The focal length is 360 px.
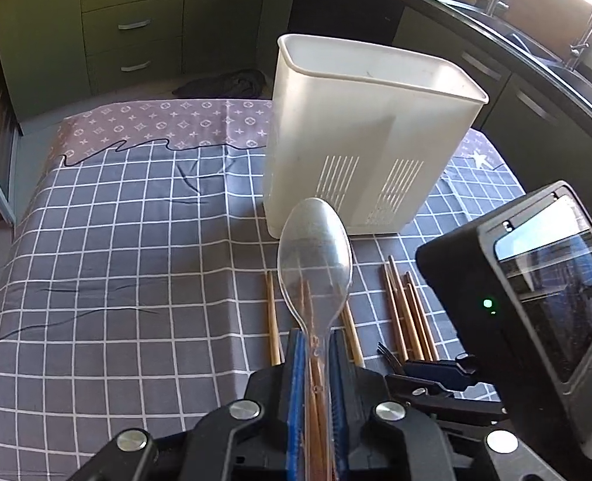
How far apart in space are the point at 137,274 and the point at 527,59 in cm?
91.8

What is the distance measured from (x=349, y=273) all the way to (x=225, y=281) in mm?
153

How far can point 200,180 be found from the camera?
0.335 m

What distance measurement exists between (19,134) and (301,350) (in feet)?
6.247

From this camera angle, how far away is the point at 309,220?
0.481 feet

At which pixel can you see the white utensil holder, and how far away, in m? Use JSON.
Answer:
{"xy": [369, 128], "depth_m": 0.218}

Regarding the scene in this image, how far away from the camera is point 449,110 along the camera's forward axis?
8.35 inches

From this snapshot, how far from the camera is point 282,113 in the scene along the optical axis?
0.693 ft

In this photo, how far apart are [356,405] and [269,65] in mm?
1869

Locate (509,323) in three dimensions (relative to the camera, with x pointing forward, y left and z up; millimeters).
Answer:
(84, -58, -22)

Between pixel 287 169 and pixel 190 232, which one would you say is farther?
pixel 190 232

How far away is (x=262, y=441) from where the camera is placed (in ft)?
0.230

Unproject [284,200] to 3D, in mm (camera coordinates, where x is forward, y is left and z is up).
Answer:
(267, 8, 30)

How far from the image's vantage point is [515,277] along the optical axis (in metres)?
0.087

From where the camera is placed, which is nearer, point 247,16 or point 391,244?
point 391,244

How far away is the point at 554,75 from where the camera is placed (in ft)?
2.126

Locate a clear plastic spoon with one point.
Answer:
[315, 256]

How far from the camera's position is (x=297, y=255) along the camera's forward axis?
0.465 ft

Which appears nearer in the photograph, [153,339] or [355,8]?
[153,339]
